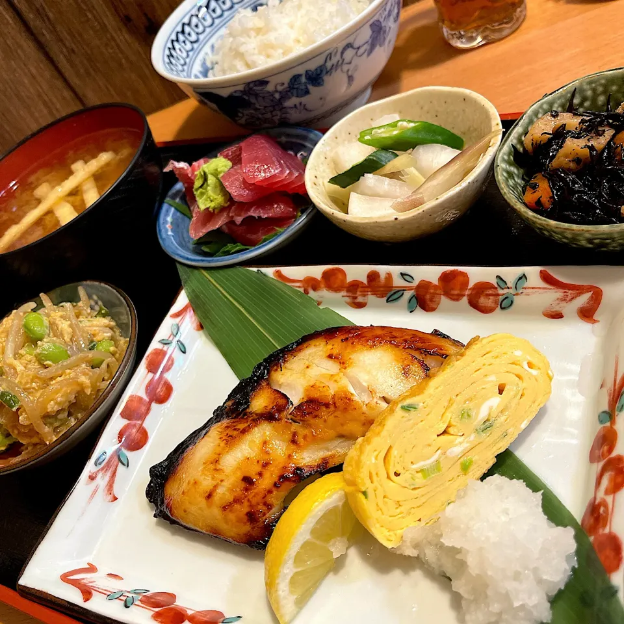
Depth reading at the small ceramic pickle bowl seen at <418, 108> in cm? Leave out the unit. 38
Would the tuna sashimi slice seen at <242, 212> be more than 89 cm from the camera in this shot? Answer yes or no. no
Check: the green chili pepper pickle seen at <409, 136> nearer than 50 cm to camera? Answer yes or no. yes
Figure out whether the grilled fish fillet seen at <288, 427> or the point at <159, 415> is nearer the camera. grilled fish fillet seen at <288, 427>
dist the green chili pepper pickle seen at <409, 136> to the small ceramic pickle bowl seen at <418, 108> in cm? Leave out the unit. 3
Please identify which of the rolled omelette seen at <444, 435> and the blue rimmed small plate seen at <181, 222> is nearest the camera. rolled omelette
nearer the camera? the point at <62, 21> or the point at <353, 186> point at <353, 186>
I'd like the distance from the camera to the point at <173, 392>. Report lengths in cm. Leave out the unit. 35
